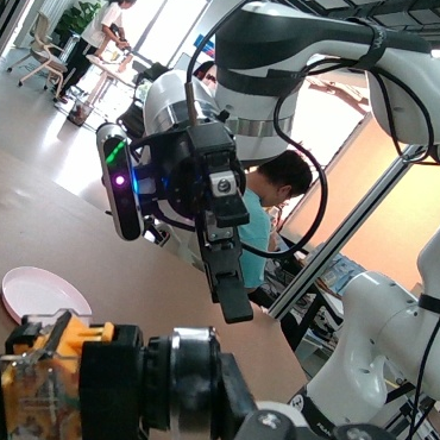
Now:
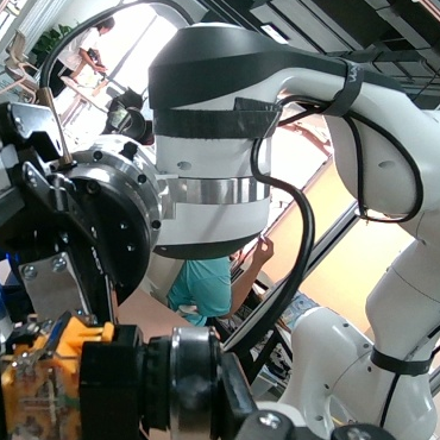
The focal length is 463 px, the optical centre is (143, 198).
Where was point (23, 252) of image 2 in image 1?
moved
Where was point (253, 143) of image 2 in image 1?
moved
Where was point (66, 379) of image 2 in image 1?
moved
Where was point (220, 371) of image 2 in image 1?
on the gripper
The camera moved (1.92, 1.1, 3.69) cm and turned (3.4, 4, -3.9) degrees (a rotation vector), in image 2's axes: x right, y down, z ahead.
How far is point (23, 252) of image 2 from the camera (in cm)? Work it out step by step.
Same point in image 1: it moved, so can't triangulate
Estimated depth ≈ 23.3 cm
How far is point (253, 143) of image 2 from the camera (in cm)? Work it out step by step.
Same point in image 1: it moved, so can't triangulate
Estimated depth ≈ 34.9 cm
